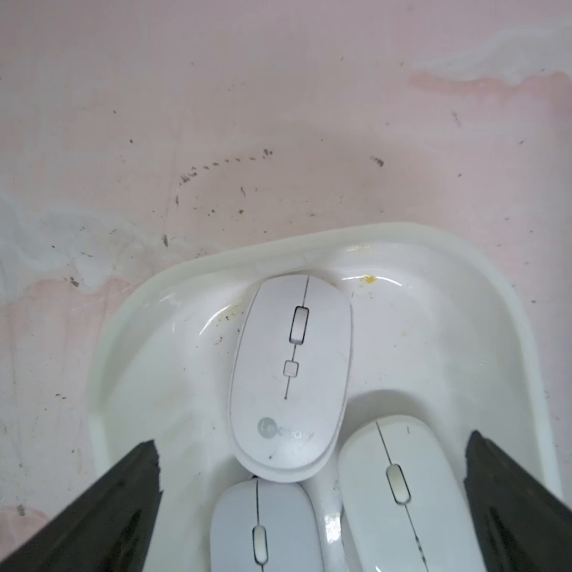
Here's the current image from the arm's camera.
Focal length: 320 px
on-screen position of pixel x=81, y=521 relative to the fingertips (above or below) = Below.
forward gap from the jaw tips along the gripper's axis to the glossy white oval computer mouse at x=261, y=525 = 27 mm.
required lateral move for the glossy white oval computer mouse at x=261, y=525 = Left.
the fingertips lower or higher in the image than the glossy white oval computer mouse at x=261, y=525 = Higher.
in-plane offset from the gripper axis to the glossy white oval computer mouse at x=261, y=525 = Left by 26 mm, then down by 85 mm.
